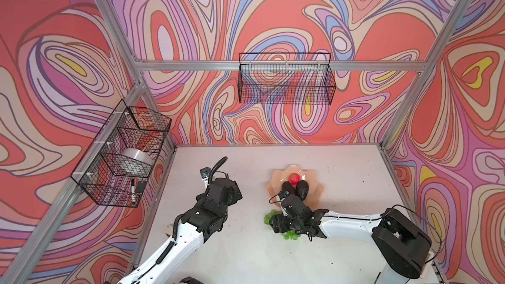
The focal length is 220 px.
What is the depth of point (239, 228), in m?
0.926
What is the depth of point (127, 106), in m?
0.825
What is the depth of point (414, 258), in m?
0.463
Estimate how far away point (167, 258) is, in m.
0.462
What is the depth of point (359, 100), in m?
1.074
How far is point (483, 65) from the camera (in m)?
0.697
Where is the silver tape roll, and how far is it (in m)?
(136, 160), 0.711 m
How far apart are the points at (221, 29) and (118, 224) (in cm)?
82.8
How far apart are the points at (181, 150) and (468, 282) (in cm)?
135.6
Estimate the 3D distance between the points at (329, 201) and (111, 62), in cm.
101.8
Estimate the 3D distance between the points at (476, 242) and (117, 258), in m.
1.238
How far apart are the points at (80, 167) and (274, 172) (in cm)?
70.5
